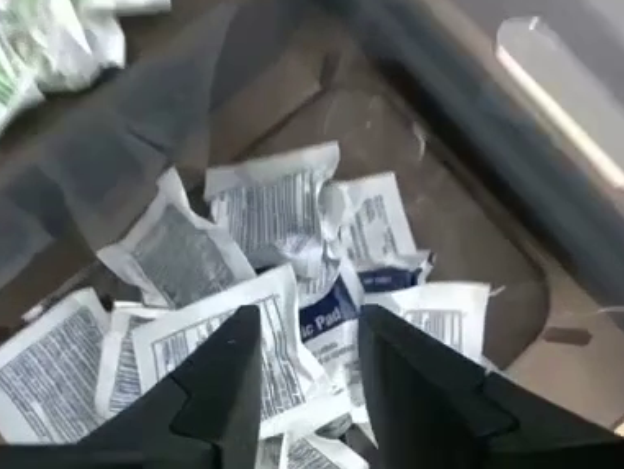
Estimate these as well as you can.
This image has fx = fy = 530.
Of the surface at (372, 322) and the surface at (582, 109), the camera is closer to the surface at (372, 322).
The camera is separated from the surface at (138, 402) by 65 mm.
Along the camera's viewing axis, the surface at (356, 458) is 160 mm out.
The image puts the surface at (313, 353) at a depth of 144 mm.
